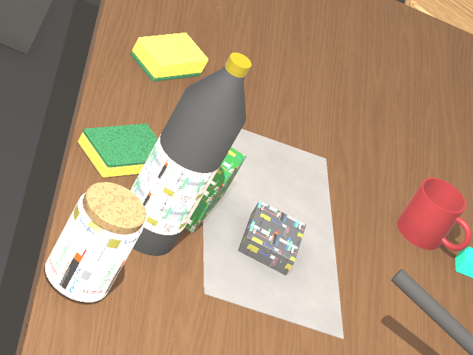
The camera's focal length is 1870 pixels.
Q: How far does the camera sit from the sponge seen at (x=118, y=148) in metres? Roughly is fine.
A: Approximately 2.6 metres.
Q: So how far away from us is the box seen at (x=272, y=237) in this picture in metres? Roughly is fine.
A: Approximately 2.6 metres.
Q: Measured from the camera, is point (x=25, y=164) farther than the jar seen at (x=95, y=242)? Answer yes or no.
A: Yes.
